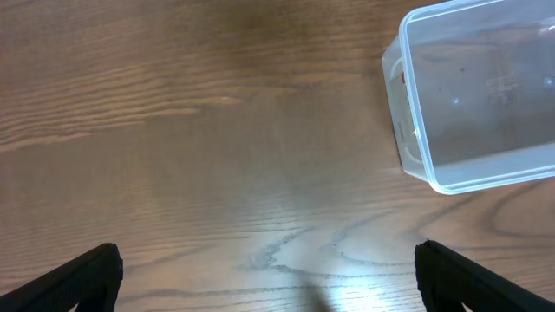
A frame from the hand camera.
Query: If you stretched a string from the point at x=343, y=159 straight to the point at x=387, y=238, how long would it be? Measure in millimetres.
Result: 120 mm
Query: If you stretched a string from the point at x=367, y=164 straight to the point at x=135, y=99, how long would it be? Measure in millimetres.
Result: 324 mm
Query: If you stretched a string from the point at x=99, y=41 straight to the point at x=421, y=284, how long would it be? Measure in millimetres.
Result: 458 mm
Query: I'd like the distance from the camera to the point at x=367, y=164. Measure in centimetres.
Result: 37.3 cm
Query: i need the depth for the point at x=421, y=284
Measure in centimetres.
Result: 8.3 cm
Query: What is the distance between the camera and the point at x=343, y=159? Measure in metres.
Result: 0.374 m
